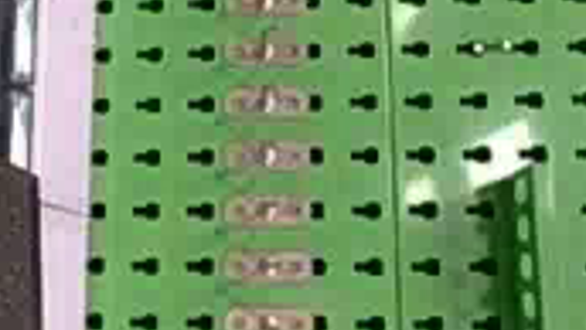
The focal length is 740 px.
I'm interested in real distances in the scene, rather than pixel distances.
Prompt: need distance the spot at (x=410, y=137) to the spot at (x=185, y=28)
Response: 23.2 centimeters

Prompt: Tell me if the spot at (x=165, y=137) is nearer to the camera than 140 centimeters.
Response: yes

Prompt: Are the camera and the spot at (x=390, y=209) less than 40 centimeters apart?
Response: no

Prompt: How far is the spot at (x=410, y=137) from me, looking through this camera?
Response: 68.3 centimeters

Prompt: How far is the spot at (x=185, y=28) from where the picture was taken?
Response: 69.2 centimeters

